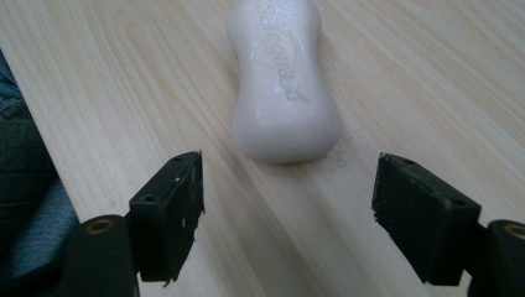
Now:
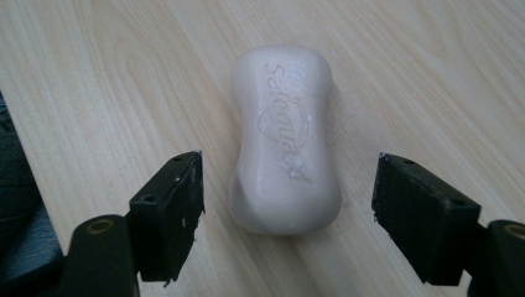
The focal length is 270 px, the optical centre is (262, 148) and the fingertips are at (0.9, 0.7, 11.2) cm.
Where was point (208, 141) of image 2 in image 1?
[209, 93]
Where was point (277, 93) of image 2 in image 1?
[270, 28]
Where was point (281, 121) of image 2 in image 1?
[276, 51]
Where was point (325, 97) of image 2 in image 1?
[315, 31]
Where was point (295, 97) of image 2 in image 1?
[287, 30]
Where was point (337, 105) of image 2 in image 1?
[328, 52]
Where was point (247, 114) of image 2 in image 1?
[242, 50]
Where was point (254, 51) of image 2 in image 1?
out of view
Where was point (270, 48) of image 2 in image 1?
out of view
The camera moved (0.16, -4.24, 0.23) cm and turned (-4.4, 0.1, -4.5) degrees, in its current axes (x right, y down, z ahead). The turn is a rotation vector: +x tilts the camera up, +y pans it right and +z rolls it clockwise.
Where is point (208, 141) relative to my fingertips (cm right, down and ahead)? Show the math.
In image 1: (209, 93)
Lens distortion: small
Corrected for the turn = (209, 93) rotated by (4.4, -0.1, 4.5) degrees = (213, 67)
Disparity in y = 67 - 141 = -74 px
Pixels from centre = 67 - 148 = -81 px
Depth = (focal length × move down - pixels from centre × move ahead) / disparity = (270 × (-4.24) - (-81) × 0.23) / (-74) = (-1144.8 - (-18.63)) / (-74) = -1126.17 / (-74) = 15.2 cm
Right of the camera = (x - centre x) × depth / focal length = (208 - 262) × 15.2 / 270 = -3.0 cm
Down from the camera = (y - centre y) × depth / focal length = (141 - 148) × 15.2 / 270 = -0.4 cm
Offset = (right, down, depth) - fingertips = (-3.0, -0.4, 15.2) - (0.9, 0.7, 11.2) = (-3.9, -1.1, 4.0) cm
Between the fingers? no
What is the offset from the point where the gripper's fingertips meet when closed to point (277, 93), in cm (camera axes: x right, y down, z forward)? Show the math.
In image 1: (270, 28)
Lens distortion: small
Corrected for the turn = (270, 28) rotated by (4.4, -0.1, 4.5) degrees = (280, 3)
Disparity in y = 3 - 93 = -90 px
Pixels from centre = 3 - 148 = -145 px
Depth = (focal length × move down - pixels from centre × move ahead) / disparity = (270 × (-4.24) - (-145) × 0.23) / (-90) = (-1144.8 - (-33.35)) / (-90) = -1111.45 / (-90) = 12.3 cm
Right of the camera = (x - centre x) × depth / focal length = (277 - 262) × 12.3 / 270 = 0.7 cm
Down from the camera = (y - centre y) × depth / focal length = (93 - 148) × 12.3 / 270 = -2.5 cm
Offset = (right, down, depth) - fingertips = (0.7, -2.5, 12.3) - (0.9, 0.7, 11.2) = (-0.2, -3.2, 1.1) cm
Between the fingers? no
